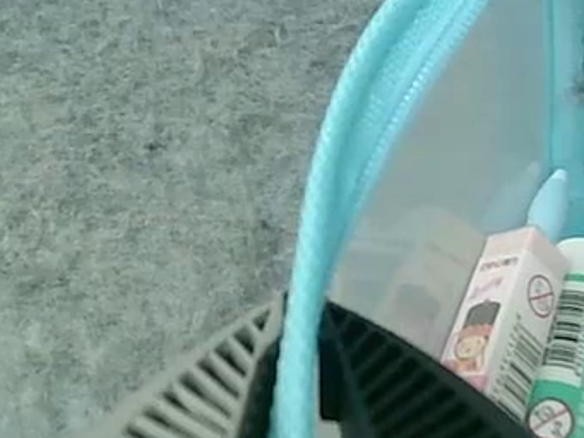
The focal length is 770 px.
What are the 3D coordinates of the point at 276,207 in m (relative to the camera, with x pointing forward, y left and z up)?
(0.263, 0.005, 0.004)

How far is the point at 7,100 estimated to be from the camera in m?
0.308

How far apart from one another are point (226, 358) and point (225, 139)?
17.7cm

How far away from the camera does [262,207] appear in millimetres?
263

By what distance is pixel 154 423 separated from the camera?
0.100m

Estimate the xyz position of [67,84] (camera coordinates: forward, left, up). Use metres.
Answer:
(0.312, 0.086, 0.052)

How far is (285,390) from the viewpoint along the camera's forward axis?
0.356ft

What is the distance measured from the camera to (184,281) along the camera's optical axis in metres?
0.250

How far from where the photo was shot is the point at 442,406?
0.098m

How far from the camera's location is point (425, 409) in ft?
0.320

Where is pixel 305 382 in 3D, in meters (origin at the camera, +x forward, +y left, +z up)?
(0.110, -0.002, -0.023)

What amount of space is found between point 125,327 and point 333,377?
5.71 inches

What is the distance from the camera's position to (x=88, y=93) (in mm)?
308

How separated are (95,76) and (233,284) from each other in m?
0.117

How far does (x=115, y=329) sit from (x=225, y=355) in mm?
137

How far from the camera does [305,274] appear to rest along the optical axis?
118 mm
